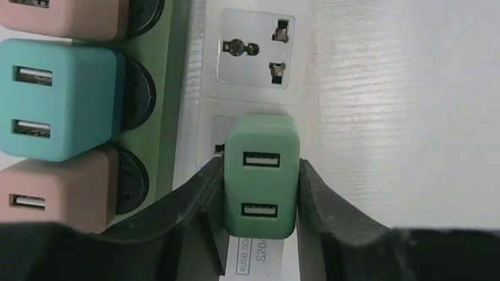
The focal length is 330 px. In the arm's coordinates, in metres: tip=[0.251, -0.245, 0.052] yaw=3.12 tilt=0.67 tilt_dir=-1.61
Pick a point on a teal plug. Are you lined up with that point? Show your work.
Teal plug: pixel (61, 89)
Spot straight below the gripper: (266, 138)
Error right in the image ~ -0.065 m
Error up in the image ~ 0.037 m
Image right, in the arm's axes = (cos(yaw), sin(yaw)) = (cos(3.12), sin(3.12)) = (-1.000, 0.022)
Image up, in the arm's axes = (-sin(yaw), cos(yaw)) = (-0.022, -1.000)
Move = error right * image right + error up * image up = -0.065 * (-1.000, 0.022) + 0.037 * (-0.022, -1.000) = (0.064, -0.038) m
New position = tip + move = (0.251, -0.245) + (0.064, -0.038) = (0.315, -0.283) m
Length of the move = sqrt(0.064**2 + (-0.038)**2) = 0.074 m
Lined up (within 0.02 m)? 0.074 >= 0.02, so no
